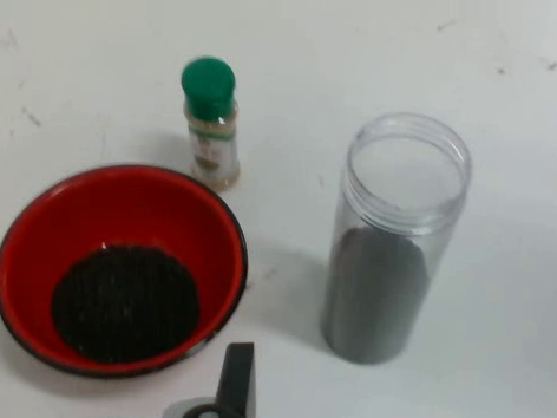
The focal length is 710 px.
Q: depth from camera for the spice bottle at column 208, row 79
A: 47.5 cm
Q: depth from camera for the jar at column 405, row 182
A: 36.0 cm
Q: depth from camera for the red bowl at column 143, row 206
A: 50.7 cm
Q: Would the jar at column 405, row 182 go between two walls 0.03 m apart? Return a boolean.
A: False
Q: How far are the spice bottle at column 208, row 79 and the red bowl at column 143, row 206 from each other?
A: 10.0 cm
